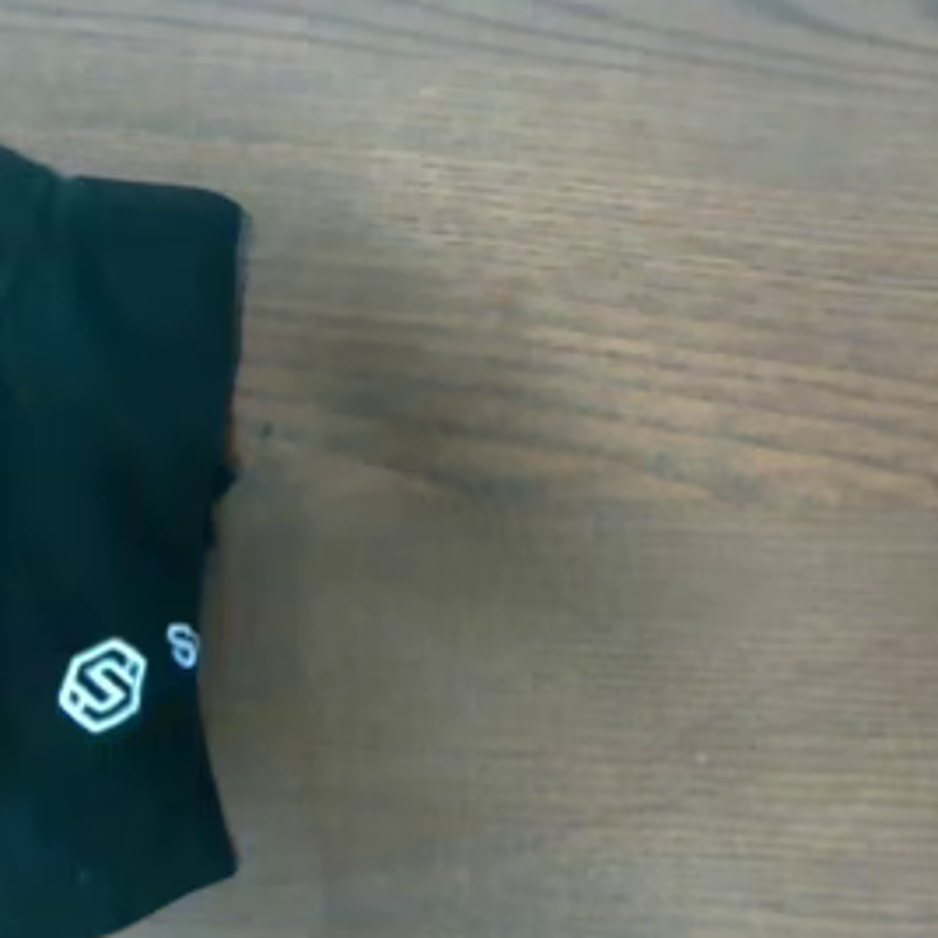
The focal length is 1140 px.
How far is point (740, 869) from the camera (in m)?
0.321
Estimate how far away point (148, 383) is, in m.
0.341
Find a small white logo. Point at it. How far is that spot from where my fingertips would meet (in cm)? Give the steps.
Where the fingertips would meet: at (416, 773), depth: about 9.5 cm
Small white logo: at (106, 670), depth: about 29.5 cm
Forward = object depth - fingertip depth = 29.5 - 9.5 = 20.0 cm
Right of the fingertips: about -8.3 cm
Down from the fingertips: about 4.4 cm
Total distance = sqrt(forward^2 + right^2 + down^2) = sqrt(20.0^2 + (-8.3)^2 + 4.4^2) = 22.1 cm
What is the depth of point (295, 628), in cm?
34.3
